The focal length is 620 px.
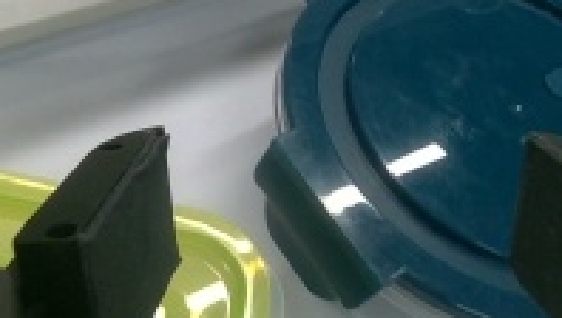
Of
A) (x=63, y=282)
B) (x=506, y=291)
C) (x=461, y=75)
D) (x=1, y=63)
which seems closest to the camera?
(x=63, y=282)

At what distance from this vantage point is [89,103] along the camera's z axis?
244 mm

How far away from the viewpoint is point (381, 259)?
157 millimetres

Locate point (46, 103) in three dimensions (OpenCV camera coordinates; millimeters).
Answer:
(-89, -21, 240)

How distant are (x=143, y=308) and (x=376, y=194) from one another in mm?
88

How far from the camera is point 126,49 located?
0.263m

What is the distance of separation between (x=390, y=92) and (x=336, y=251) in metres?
0.054

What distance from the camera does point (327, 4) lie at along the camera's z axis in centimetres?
20.5

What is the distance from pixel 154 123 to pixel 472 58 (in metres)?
0.122

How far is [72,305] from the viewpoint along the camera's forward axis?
0.079m

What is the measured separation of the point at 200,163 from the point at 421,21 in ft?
0.318

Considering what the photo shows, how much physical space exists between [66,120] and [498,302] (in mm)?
167

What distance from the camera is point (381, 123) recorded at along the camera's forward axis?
0.586 feet

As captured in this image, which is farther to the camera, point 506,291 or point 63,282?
point 506,291

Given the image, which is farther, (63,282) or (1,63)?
(1,63)

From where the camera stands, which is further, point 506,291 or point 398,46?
point 398,46

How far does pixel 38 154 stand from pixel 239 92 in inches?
3.30

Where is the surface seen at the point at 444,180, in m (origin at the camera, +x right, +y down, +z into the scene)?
(0.046, 0.006, 0.171)

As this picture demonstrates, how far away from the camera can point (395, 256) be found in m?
0.158

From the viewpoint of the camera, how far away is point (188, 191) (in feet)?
0.758

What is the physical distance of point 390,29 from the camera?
20.2 cm

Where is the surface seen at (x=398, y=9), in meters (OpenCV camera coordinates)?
(0.040, -0.050, 0.209)

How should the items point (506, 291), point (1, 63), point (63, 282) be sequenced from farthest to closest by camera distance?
point (1, 63), point (506, 291), point (63, 282)
